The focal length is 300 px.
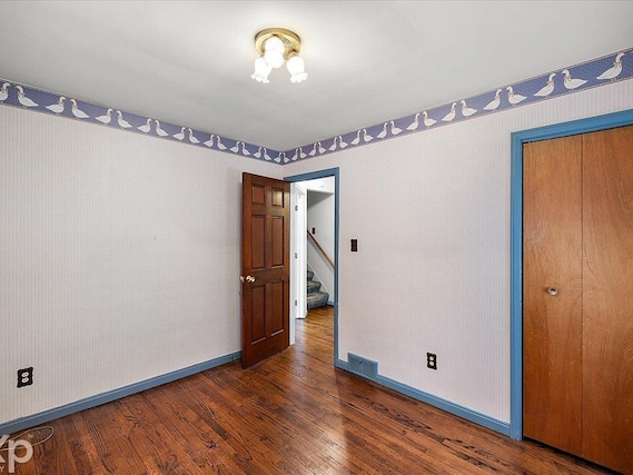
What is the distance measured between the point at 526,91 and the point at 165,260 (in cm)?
317

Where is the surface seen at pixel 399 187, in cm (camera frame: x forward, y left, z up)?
(271, -74, 44)

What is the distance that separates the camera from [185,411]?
238 centimetres

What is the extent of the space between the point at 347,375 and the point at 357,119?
2449mm

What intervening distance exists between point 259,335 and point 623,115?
3.33 meters

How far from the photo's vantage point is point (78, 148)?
92.4 inches

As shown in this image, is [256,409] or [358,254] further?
[358,254]

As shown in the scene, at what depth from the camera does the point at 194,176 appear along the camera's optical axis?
120 inches

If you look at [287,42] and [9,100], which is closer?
[287,42]

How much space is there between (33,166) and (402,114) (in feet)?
9.39

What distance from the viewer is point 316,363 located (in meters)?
3.29

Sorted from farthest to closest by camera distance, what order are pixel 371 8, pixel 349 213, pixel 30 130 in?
pixel 349 213 → pixel 30 130 → pixel 371 8

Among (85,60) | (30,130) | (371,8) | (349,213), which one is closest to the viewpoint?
(371,8)

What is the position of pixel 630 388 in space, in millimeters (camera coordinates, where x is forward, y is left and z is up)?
(1713, -1751, -846)

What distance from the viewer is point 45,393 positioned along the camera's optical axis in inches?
86.8

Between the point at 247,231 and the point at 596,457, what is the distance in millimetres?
3056

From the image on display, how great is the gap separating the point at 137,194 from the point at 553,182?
10.4 feet

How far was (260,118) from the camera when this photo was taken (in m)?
2.70

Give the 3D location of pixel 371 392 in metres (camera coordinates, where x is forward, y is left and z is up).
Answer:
(2.70, -0.48, -1.37)

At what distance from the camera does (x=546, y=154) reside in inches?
77.8

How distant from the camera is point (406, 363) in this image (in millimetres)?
2661

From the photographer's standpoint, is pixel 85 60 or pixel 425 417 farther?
pixel 425 417

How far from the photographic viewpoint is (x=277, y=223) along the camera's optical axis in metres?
3.58
